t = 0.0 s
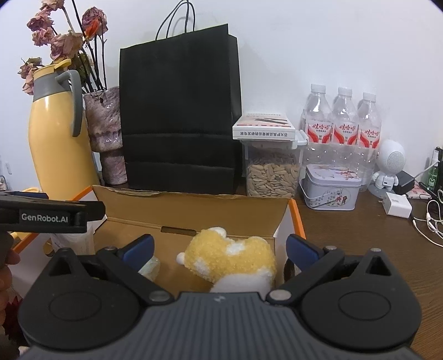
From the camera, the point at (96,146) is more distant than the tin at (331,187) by 3 inches.
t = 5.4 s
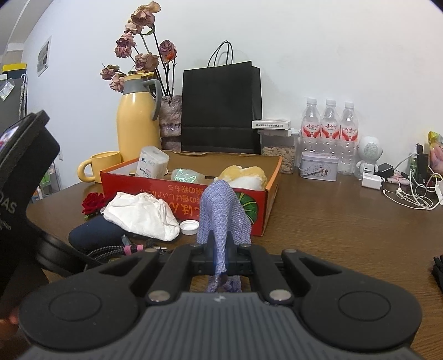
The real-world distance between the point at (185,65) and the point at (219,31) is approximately 8 inches.
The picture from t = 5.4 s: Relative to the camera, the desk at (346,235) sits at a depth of 11 inches.
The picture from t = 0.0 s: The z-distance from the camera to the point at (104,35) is 16 inches.
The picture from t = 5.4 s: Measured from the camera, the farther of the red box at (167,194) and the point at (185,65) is the point at (185,65).
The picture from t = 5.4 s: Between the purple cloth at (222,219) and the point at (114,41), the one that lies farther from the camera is the point at (114,41).
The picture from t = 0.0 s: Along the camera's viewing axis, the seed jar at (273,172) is 14 inches out.
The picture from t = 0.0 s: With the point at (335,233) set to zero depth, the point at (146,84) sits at 3 inches.
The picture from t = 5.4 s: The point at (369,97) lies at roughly 19 inches from the camera.
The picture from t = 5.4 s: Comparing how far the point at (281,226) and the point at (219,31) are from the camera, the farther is the point at (219,31).
